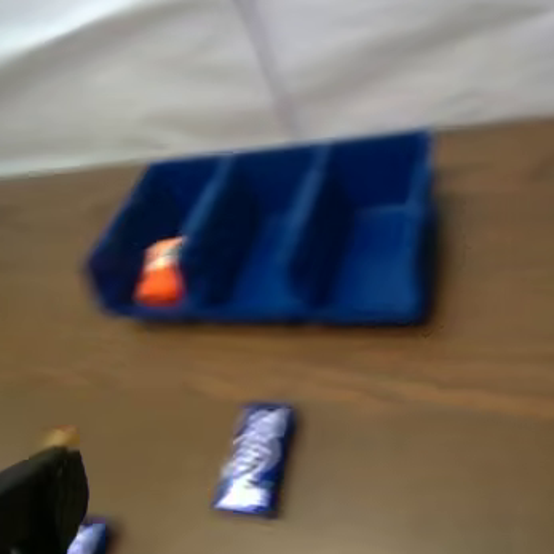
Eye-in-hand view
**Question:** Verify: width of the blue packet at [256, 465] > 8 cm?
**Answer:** No.

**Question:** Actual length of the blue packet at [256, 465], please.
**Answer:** About 7.3 cm.

